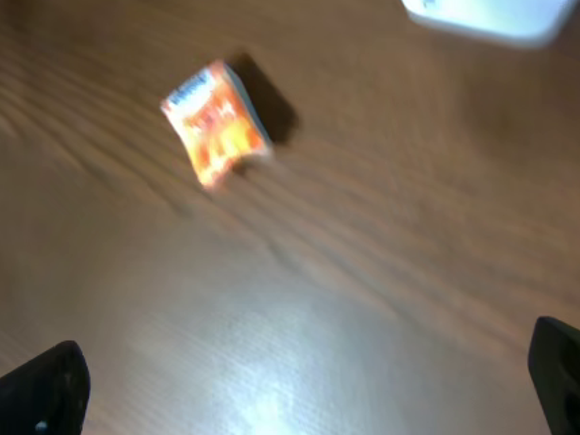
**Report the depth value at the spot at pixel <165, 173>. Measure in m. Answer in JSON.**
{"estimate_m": 0.333}

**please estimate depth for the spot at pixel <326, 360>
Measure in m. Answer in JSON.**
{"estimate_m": 0.297}

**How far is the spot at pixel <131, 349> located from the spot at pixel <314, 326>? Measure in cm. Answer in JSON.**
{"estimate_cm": 14.8}

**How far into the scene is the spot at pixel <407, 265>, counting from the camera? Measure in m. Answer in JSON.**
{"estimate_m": 0.281}

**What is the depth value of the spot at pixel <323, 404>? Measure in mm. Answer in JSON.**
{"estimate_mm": 297}

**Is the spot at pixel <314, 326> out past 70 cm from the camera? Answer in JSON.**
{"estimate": false}

